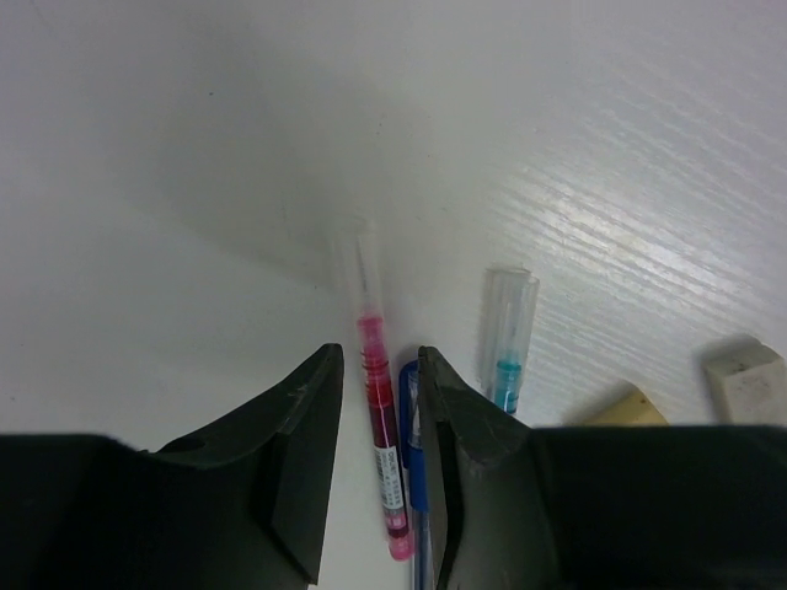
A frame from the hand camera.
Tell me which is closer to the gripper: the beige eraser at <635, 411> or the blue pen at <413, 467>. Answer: blue pen
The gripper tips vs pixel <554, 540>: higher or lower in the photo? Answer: higher
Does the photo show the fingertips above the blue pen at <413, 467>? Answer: yes
